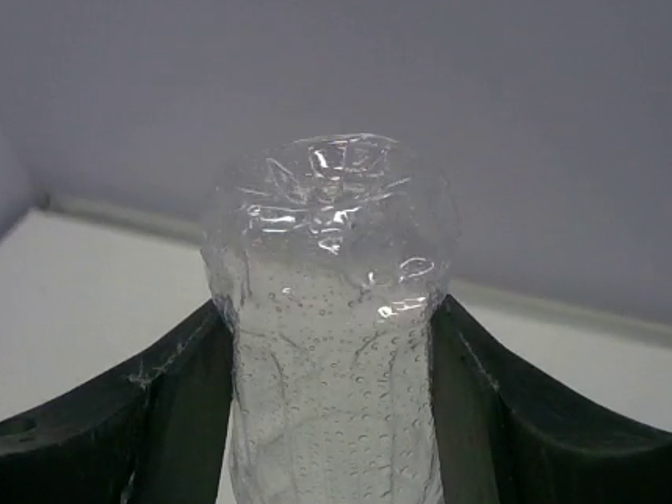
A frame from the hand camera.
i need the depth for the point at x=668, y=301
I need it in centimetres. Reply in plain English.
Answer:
The z-distance from the camera to the point at x=668, y=301 is 69.9 centimetres.
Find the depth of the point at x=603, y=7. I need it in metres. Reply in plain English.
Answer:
From the viewpoint of this photo, the point at x=603, y=7 is 0.485 metres away.
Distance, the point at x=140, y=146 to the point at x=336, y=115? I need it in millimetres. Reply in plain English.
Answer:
The point at x=336, y=115 lies at a distance from the point at x=140, y=146 of about 295 millimetres.
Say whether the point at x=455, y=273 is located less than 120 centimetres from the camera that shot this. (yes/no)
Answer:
Yes
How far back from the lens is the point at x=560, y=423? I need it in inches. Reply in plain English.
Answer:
From where the picture was taken, the point at x=560, y=423 is about 2.9 inches away.
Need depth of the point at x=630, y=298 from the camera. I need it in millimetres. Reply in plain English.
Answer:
The camera is separated from the point at x=630, y=298 by 715 millimetres.
